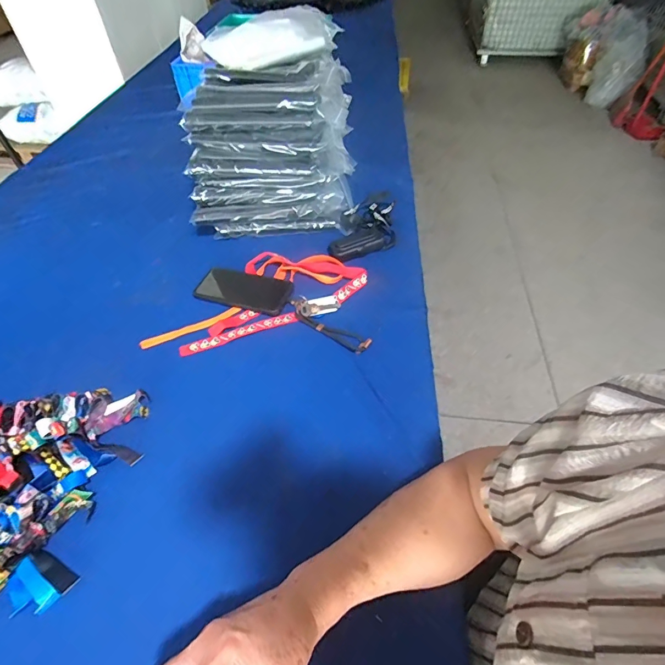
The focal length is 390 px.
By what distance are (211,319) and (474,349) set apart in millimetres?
1188

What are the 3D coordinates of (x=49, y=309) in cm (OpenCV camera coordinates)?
(-54.1, -4.5, 75.3)

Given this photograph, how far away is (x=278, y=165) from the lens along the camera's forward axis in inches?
29.20

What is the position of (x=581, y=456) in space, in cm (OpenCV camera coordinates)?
(15.7, 7.8, 24.8)

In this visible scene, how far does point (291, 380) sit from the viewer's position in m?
0.571

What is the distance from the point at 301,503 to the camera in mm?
457

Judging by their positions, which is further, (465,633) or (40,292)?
(40,292)

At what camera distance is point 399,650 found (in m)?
0.387

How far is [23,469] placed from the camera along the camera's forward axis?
48.5 centimetres

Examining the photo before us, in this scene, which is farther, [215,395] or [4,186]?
[4,186]

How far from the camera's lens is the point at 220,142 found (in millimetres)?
744

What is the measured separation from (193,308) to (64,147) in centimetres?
89.3

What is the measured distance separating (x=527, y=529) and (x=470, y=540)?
0.093 metres

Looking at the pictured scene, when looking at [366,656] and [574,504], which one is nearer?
[574,504]

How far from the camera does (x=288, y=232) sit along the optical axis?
80.7 centimetres

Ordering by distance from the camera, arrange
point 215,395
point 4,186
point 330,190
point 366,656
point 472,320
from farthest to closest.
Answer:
1. point 472,320
2. point 4,186
3. point 330,190
4. point 215,395
5. point 366,656

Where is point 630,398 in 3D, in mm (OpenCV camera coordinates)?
(179, 40, 237)

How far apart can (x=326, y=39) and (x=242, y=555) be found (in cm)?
117.6

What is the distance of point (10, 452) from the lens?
18.32 inches

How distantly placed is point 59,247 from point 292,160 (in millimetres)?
557

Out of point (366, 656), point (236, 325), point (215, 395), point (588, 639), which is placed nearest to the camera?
point (588, 639)

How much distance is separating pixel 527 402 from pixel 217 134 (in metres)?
1.278

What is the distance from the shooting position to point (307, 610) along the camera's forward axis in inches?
12.93
